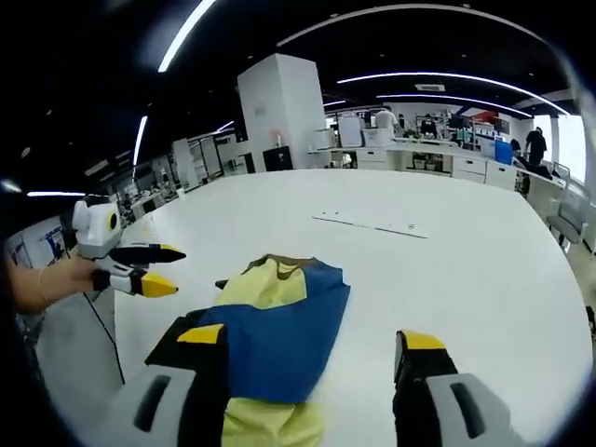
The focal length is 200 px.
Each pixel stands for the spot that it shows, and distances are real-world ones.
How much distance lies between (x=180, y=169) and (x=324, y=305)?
6.343 meters

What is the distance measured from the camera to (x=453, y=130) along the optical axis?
3733mm

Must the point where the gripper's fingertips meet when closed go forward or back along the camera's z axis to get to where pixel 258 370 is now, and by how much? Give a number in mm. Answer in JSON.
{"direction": "forward", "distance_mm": 25}

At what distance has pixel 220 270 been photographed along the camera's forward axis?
376 millimetres

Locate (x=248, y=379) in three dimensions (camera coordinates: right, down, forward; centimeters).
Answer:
(-5.4, 13.0, 14.2)

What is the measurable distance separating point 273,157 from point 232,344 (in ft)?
9.158

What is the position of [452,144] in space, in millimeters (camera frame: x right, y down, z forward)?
(3489, -2275, 3373)

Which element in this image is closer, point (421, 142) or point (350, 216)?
point (350, 216)

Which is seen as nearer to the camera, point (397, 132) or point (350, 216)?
point (350, 216)

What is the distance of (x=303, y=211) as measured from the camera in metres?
0.573

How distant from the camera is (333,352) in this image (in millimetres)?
194

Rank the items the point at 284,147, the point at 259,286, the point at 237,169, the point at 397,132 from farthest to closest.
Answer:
1. the point at 237,169
2. the point at 397,132
3. the point at 284,147
4. the point at 259,286

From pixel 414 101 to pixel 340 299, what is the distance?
7.283 metres

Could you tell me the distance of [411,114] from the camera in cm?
491.6

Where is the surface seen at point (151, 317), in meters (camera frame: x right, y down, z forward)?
(-0.300, 0.150, 0.268)

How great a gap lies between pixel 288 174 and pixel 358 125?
1504 mm

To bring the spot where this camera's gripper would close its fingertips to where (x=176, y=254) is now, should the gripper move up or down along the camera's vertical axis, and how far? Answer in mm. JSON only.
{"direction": "up", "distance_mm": 32}

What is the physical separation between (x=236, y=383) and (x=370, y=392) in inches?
5.06

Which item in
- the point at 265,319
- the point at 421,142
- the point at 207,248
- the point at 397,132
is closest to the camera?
the point at 265,319

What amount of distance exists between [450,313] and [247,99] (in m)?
3.599

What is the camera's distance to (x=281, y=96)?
7.400 feet

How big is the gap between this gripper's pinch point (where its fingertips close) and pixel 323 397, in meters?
0.103

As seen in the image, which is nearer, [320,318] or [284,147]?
[320,318]

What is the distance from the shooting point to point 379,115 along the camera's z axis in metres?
3.462

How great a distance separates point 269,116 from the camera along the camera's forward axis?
253.1cm

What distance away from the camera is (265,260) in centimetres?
33.1

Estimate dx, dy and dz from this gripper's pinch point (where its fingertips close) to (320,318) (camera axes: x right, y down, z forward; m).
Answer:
(0.006, 0.045, 0.106)
